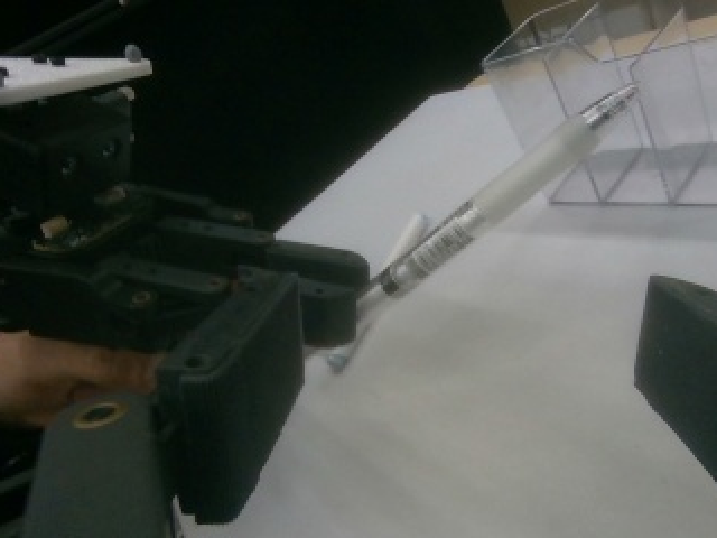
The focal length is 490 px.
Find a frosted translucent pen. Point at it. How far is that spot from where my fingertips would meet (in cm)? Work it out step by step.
Where the fingertips would meet: pixel (463, 306), depth ≈ 11.2 cm
Frosted translucent pen: pixel (570, 144), depth ≈ 13.7 cm
Ahead = object depth − fingertip depth = 13.7 − 11.2 = 2.5 cm
Right of the fingertips ≈ 3.2 cm
Down from the fingertips ≈ -4.4 cm
Distance = √(ahead² + right² + down²) = √(2.5² + 3.2² + (-4.4)²) = 6.0 cm
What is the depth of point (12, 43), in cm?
97.8
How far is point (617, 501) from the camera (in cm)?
16.5
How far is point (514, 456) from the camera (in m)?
0.197
